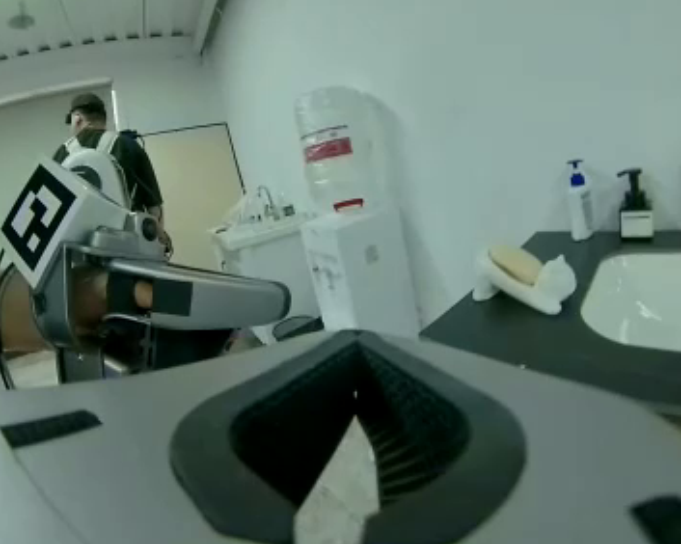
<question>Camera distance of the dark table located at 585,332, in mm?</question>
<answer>305 mm</answer>
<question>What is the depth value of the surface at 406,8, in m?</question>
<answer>0.649 m</answer>
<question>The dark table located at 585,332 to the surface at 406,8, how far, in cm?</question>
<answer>96.3 cm</answer>
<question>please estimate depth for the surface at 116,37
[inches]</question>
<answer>76.6 in</answer>
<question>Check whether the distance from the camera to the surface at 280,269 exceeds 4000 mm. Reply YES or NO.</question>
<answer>NO</answer>
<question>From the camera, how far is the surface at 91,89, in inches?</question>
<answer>81.1 in</answer>
